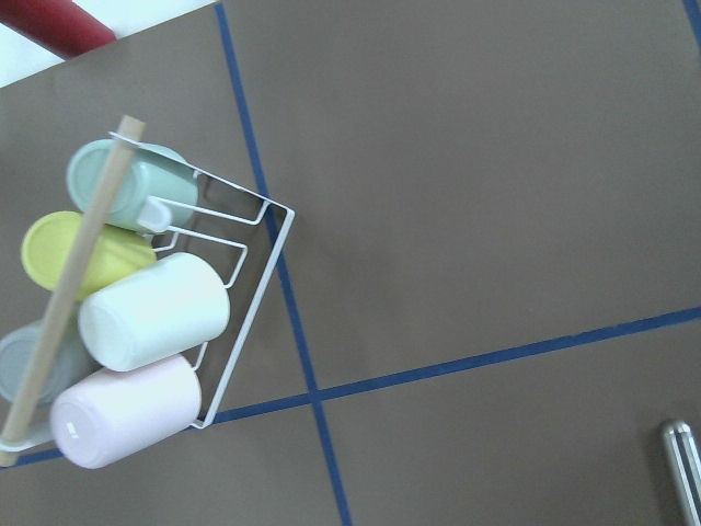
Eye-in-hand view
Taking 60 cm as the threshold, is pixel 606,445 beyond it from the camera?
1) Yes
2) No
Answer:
2
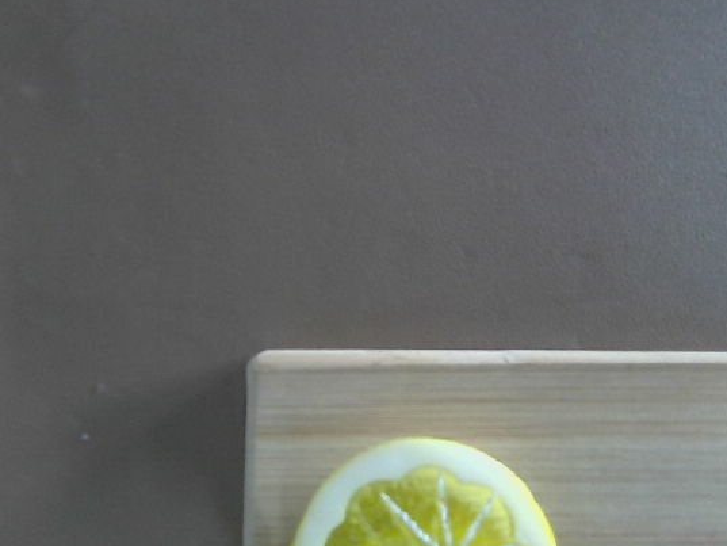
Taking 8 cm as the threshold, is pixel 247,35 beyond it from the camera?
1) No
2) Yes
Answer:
2
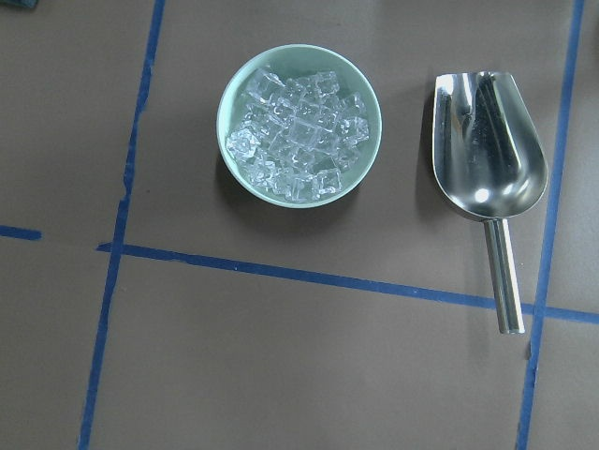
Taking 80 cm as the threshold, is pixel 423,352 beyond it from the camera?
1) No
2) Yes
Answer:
1
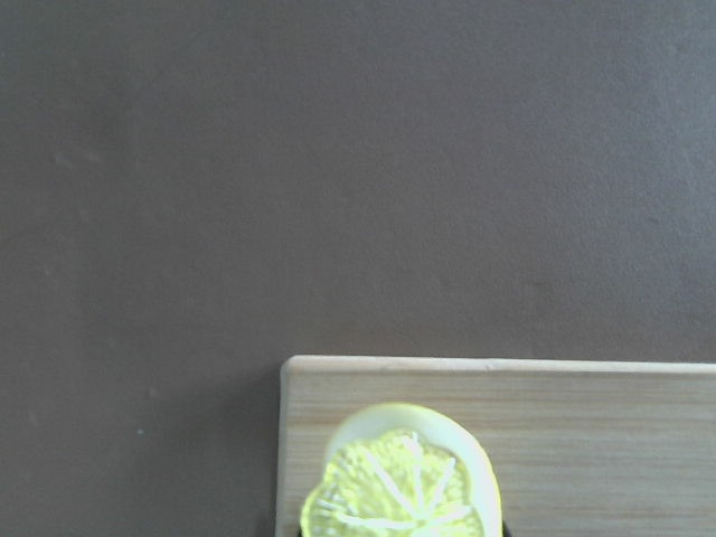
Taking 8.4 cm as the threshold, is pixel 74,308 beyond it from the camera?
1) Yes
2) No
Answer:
1
